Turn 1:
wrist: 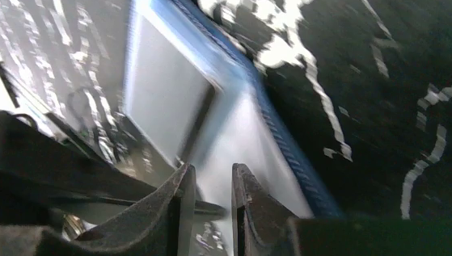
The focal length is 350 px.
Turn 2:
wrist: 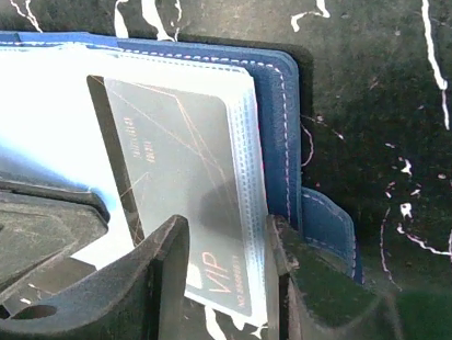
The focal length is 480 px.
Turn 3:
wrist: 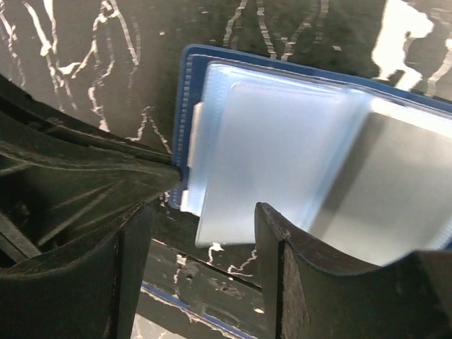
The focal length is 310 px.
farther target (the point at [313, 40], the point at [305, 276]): The point at [313, 40]
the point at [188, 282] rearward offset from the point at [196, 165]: 4 inches
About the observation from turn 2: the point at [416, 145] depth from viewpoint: 5 inches
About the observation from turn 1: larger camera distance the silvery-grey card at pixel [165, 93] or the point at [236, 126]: The silvery-grey card at pixel [165, 93]
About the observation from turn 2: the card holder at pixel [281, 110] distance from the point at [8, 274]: 5 inches
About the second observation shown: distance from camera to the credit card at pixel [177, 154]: 6 inches
